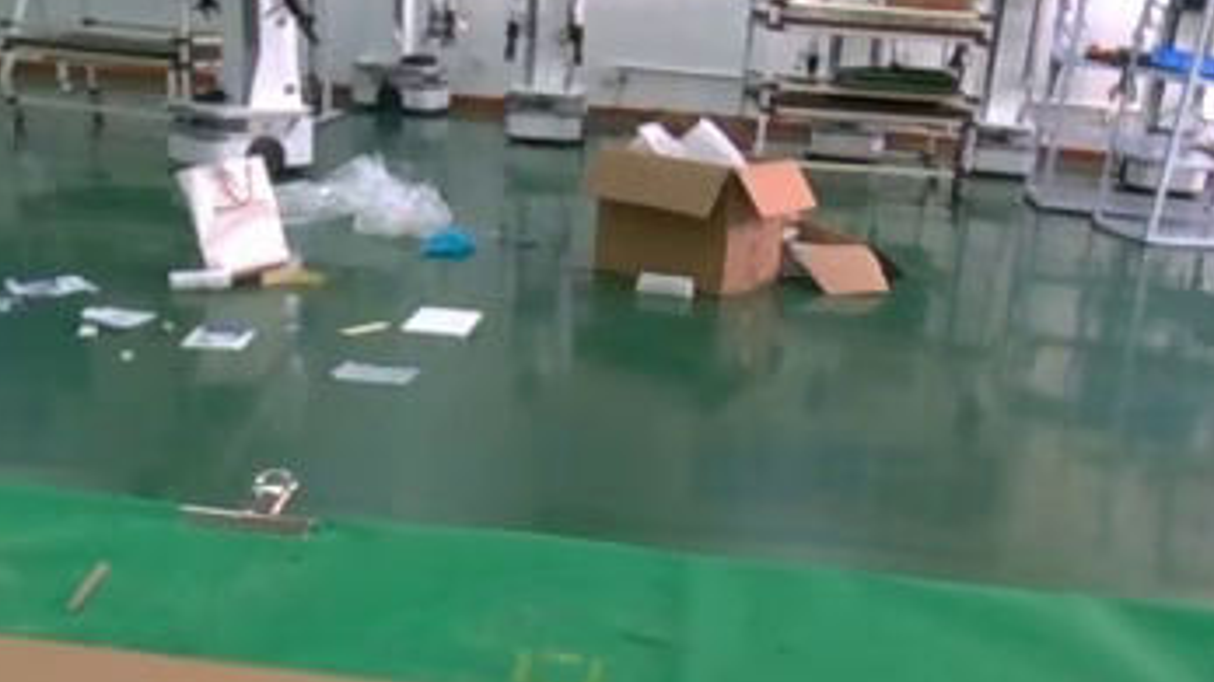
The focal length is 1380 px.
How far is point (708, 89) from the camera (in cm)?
578.1
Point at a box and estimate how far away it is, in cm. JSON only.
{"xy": [690, 218], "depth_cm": 404.5}
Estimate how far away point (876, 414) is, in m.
3.29
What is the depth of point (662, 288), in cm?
407.8
